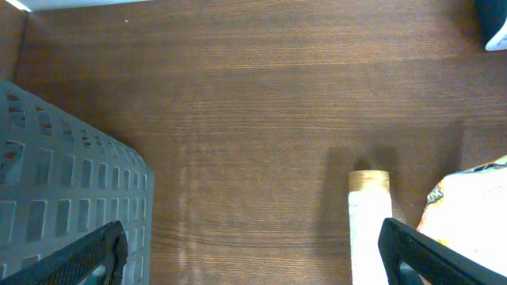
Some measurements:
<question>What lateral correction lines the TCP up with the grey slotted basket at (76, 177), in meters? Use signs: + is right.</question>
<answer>-0.151</answer>
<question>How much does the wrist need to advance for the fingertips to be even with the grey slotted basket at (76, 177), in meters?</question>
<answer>0.111</answer>
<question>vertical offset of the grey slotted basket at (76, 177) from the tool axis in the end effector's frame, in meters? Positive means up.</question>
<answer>-0.050</answer>
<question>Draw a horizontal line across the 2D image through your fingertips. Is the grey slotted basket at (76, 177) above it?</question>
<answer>yes</answer>
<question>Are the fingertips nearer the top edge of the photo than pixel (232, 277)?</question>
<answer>yes</answer>
